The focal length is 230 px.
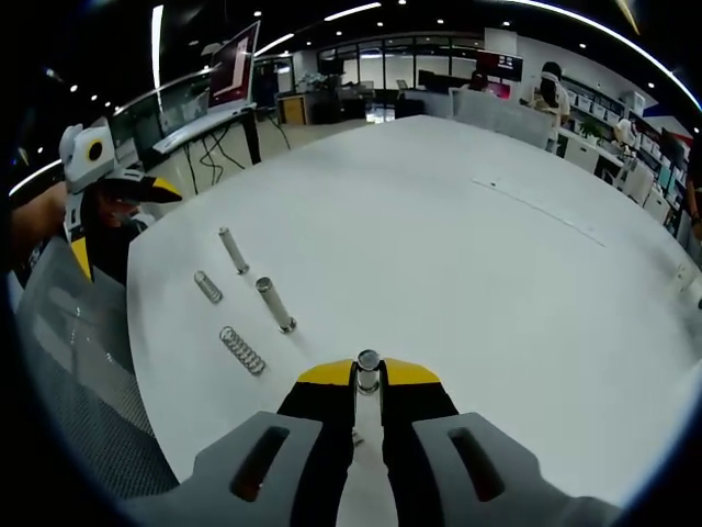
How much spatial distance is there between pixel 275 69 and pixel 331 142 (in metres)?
5.731

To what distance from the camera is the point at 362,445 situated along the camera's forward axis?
117 millimetres

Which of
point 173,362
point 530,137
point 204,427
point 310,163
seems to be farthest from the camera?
point 530,137

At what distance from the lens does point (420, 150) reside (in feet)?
1.678

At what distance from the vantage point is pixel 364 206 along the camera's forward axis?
0.322 m

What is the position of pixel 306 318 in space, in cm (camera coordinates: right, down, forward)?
(-4.6, 5.1, 19.4)

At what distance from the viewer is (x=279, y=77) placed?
4.106 m

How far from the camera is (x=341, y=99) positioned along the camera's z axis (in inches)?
170.86

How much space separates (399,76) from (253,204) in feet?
18.617

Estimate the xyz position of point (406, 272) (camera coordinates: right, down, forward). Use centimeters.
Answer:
(4.6, 1.3, 22.6)

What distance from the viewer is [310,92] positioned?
13.471ft

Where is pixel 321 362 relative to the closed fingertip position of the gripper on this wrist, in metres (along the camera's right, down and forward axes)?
(-0.033, 0.017, 0.038)

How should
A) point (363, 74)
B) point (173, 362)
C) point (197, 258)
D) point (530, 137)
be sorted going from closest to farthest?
point (173, 362)
point (197, 258)
point (530, 137)
point (363, 74)

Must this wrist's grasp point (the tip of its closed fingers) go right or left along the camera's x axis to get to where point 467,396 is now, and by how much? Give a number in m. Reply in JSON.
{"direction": "right", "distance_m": 0.074}

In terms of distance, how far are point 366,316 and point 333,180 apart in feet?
0.924

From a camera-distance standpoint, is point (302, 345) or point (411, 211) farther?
point (411, 211)

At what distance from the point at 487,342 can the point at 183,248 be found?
1.336 ft

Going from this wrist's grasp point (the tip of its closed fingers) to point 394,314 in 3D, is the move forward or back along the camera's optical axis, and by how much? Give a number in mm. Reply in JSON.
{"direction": "forward", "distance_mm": 67}

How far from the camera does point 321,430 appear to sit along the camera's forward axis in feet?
0.174

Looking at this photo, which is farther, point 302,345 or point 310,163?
point 310,163

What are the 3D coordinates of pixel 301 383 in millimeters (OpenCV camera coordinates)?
(-23, 50, 82)

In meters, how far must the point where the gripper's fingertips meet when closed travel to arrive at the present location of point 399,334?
0.060

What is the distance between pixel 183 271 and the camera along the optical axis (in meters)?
0.248

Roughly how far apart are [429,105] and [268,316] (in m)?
5.000

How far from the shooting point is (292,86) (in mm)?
4316

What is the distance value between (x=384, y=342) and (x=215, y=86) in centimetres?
86.9
